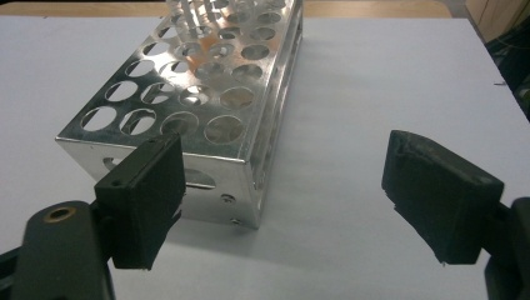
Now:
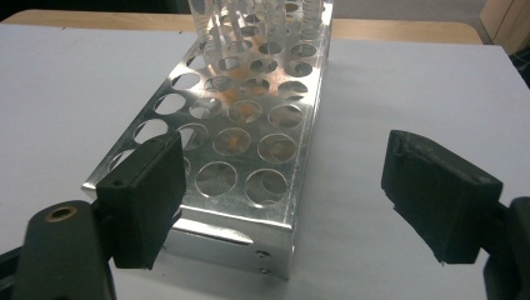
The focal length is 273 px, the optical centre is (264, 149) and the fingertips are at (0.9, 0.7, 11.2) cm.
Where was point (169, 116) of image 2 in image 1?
[139, 78]
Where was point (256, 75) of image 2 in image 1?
[224, 40]
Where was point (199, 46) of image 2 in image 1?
[171, 19]
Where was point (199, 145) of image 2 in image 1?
[165, 100]
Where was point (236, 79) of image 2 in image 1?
[204, 44]
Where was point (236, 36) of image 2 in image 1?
[207, 9]
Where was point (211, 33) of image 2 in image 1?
[181, 7]
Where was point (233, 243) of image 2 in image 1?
[199, 188]
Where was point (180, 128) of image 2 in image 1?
[149, 86]
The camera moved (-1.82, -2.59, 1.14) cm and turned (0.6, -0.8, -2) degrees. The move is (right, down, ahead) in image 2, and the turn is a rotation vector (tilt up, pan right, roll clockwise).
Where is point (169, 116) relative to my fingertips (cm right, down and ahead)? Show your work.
Match in image 1: (139, 78)
Lens distortion: small
With the camera's turn undone = (139, 78) rotated by (-0.6, 0.8, 2) degrees = (146, 77)
Disparity in y = 77 - 116 = -39 px
Pixels from centre = 77 - 149 = -72 px
Depth = (focal length * move down - pixels from centre * move ahead) / disparity = (273 * (-2.59) - (-72) * 1.14) / (-39) = (-707.07 - (-82.08)) / (-39) = -624.99 / (-39) = 16.0 cm
Right of the camera = (x - centre x) * depth / focal length = (169 - 264) * 16.0 / 273 = -5.6 cm
Down from the camera = (y - centre y) * depth / focal length = (116 - 149) * 16.0 / 273 = -1.9 cm
Offset = (right, down, depth) - fingertips = (-5.6, -1.9, 16.0) - (0.9, 0.7, 11.2) = (-6.5, -2.6, 4.8) cm
Is that point where the fingertips would close? no
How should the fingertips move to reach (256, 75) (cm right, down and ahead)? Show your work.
Match in image 1: (224, 40)
Lens distortion: small
With the camera's turn undone = (224, 40) rotated by (-0.6, 0.8, 2) degrees = (232, 42)
Disparity in y = 42 - 75 = -33 px
Pixels from centre = 42 - 149 = -107 px
Depth = (focal length * move down - pixels from centre * move ahead) / disparity = (273 * (-2.59) - (-107) * 1.14) / (-33) = (-707.07 - (-121.98)) / (-33) = -585.09 / (-33) = 17.7 cm
Right of the camera = (x - centre x) * depth / focal length = (256 - 264) * 17.7 / 273 = -0.5 cm
Down from the camera = (y - centre y) * depth / focal length = (75 - 149) * 17.7 / 273 = -4.8 cm
Offset = (right, down, depth) - fingertips = (-0.5, -4.8, 17.7) - (0.9, 0.7, 11.2) = (-1.4, -5.5, 6.5) cm
Is that point where the fingertips would close? no
